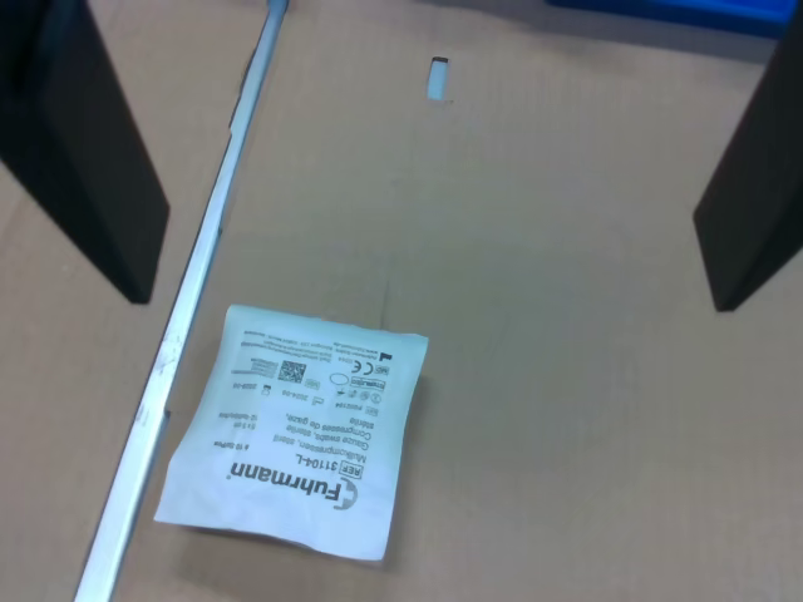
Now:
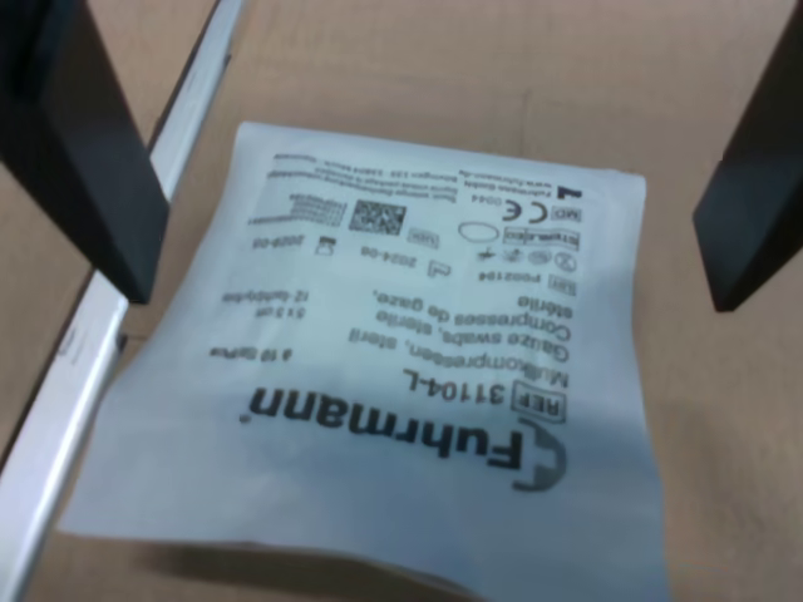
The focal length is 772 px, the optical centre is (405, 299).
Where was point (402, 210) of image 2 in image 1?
[304, 366]
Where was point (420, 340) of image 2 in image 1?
[305, 439]
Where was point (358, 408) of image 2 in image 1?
[275, 472]
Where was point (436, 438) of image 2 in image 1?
[306, 486]
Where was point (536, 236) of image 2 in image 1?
[365, 383]
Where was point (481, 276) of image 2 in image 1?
[336, 405]
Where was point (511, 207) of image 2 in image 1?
[356, 365]
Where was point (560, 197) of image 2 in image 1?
[380, 359]
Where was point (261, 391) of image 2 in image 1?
[235, 464]
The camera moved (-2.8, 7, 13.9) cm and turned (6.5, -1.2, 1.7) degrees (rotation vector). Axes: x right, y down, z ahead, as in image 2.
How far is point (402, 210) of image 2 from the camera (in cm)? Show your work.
In image 1: (304, 366)
Lens distortion: small
With the camera's turn undone = (304, 366) rotated by (-6.5, 1.2, -1.7) degrees = (322, 458)
Shift in y = 458 - 210 = 248 px
Pixels from centre = 458 - 299 = 159 px
Depth = (focal length × move down - pixels from centre × move ahead) / shift = (772 × 7 - 159 × 13.9) / 248 = (5404 - 2210.1) / 248 = 3193.9 / 248 = 12.9 cm
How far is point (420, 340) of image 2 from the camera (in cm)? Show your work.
In image 1: (305, 439)
Lens distortion: small
With the camera's turn undone = (305, 439) rotated by (-6.5, 1.2, -1.7) degrees = (324, 534)
Shift in y = 534 - 340 = 194 px
Pixels from centre = 534 - 299 = 235 px
Depth = (focal length × move down - pixels from centre × move ahead) / shift = (772 × 7 - 235 × 13.9) / 194 = (5404 - 3266.5) / 194 = 2137.5 / 194 = 11.0 cm
